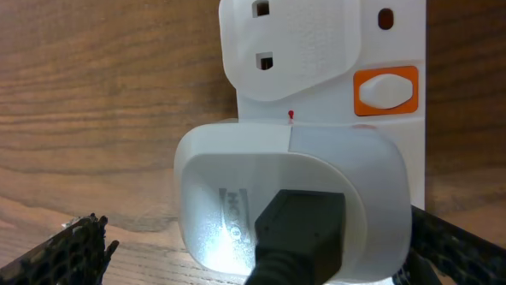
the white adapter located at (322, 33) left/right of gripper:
right
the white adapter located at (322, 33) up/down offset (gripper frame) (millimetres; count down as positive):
-62
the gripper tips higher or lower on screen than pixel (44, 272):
higher
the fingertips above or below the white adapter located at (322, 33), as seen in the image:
below
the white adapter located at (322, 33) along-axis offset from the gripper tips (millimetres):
25
